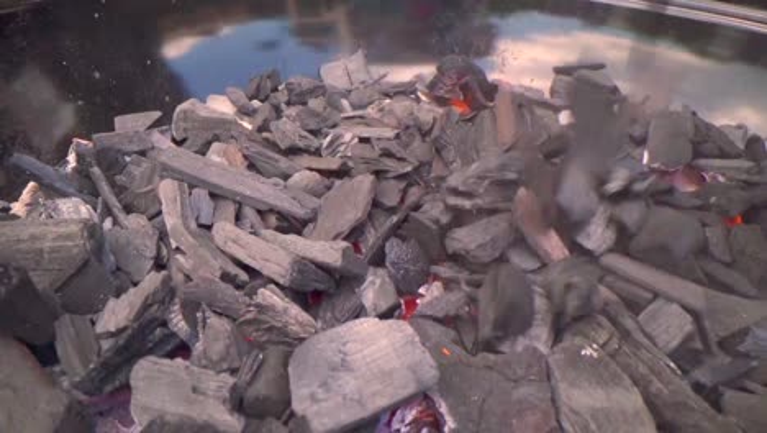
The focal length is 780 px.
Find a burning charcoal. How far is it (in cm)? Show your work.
Position in the image: (233, 182)
Edge pixels: (151, 153), (313, 212)
Apparent span = √((313 - 151)² + (212 - 153)²) = 172 px
True span ≈ 11.6 cm
Distance = focal length × true span / apparent span = 780 × 11.6 / 172 = 52.6 cm
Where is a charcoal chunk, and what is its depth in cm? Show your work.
Position in the image: (482, 238)
Edge pixels: (446, 248), (513, 230)
Apparent span = √((513 - 446)² + (248 - 230)²) = 69 px
True span ≈ 4.3 cm
Distance = focal length × true span / apparent span = 780 × 4.3 / 69 = 48.6 cm
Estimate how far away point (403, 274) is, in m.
0.485
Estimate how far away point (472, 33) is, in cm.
68.1
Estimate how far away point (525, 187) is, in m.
0.489
